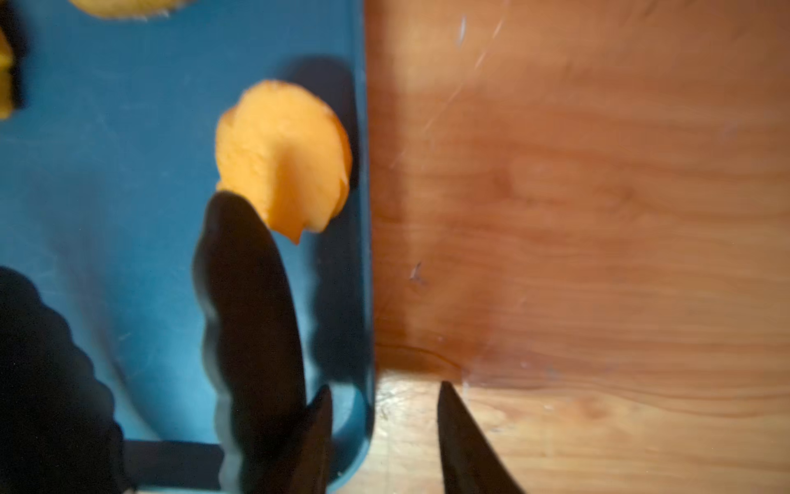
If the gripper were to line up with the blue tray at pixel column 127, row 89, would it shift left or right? left
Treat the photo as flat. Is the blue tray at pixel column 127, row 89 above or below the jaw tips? above
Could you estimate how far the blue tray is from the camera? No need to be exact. around 10 cm
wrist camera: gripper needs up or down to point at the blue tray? up
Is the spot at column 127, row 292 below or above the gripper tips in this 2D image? above
